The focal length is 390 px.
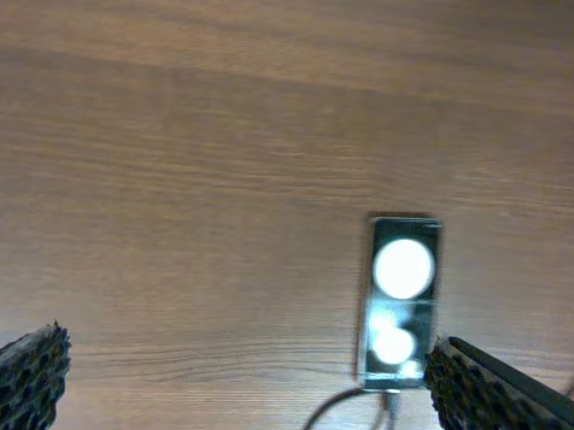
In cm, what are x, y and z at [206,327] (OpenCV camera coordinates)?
(-7.1, 9.9, 34.2)

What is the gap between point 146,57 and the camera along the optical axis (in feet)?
1.030

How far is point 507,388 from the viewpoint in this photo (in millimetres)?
75

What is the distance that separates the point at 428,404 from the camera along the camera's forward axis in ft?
1.309

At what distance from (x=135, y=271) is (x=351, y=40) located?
0.277 meters

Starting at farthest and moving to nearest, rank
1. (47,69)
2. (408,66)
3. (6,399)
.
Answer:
(408,66), (47,69), (6,399)

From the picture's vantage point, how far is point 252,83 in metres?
0.336

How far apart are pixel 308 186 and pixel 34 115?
23.4cm

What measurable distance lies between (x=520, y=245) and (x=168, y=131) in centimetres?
35.8

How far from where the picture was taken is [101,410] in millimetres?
325

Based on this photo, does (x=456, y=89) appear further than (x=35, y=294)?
Yes

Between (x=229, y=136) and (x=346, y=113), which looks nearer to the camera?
(x=229, y=136)

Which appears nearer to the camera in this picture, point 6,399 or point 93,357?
point 6,399

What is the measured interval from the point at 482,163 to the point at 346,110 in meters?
0.147

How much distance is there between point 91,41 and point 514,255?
438mm

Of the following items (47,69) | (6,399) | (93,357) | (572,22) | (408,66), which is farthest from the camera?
(572,22)

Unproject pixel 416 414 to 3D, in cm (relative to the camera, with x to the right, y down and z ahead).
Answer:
(12.8, 19.9, 39.7)

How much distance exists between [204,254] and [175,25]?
19.3 centimetres

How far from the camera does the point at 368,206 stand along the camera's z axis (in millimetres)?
368

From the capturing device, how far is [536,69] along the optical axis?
0.398 m

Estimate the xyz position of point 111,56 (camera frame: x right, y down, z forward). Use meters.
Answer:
(-0.143, -0.130, 0.307)

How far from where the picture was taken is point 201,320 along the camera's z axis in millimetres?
340

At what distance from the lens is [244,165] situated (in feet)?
1.112
